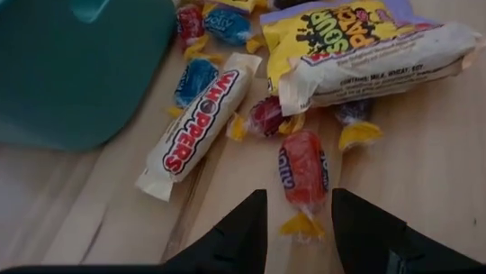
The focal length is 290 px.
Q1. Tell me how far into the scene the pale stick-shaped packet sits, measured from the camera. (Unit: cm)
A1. 13.1

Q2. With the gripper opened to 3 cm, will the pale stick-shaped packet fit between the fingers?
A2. yes

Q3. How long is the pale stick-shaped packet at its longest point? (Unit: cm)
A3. 8.1

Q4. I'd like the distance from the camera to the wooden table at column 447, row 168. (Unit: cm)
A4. 11.4

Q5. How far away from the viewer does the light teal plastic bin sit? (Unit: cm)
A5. 11.3

